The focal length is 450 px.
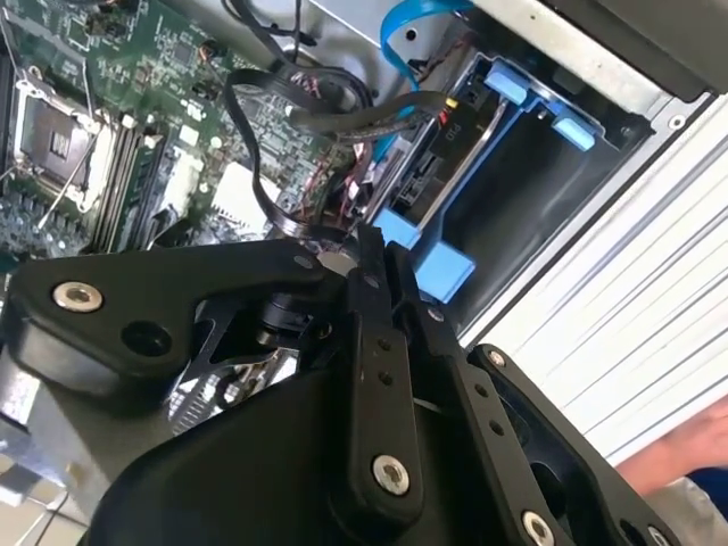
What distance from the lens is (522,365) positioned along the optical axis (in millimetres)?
422

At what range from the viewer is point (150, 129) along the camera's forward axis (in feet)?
1.12

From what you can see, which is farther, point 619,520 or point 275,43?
point 275,43

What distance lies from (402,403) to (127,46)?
1.163ft

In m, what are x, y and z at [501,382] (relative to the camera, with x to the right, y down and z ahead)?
(0.034, 0.027, 0.109)

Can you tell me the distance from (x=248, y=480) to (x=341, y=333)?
0.136ft

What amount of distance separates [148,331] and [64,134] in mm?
376

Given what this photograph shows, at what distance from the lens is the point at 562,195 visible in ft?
0.67

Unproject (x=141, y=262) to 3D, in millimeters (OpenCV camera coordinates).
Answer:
(-41, -2, 84)

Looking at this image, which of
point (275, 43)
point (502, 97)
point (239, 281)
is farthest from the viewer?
point (275, 43)

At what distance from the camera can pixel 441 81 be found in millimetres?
207

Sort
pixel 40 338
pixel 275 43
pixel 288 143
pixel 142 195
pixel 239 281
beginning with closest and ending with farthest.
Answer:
1. pixel 40 338
2. pixel 239 281
3. pixel 275 43
4. pixel 288 143
5. pixel 142 195

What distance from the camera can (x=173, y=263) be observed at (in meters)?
0.09

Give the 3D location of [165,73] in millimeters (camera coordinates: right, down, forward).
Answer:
(-144, -145, 327)

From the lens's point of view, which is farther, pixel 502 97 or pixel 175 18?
pixel 175 18

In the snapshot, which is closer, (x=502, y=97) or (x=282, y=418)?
(x=282, y=418)

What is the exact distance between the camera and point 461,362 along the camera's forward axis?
0.10 m

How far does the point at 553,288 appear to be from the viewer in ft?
1.24

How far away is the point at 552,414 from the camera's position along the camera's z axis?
10.2 cm

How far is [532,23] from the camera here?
0.14 m

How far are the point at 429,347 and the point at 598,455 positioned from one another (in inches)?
1.65

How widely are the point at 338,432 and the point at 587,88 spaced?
0.508ft

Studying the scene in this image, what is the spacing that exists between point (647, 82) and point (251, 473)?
0.17 meters
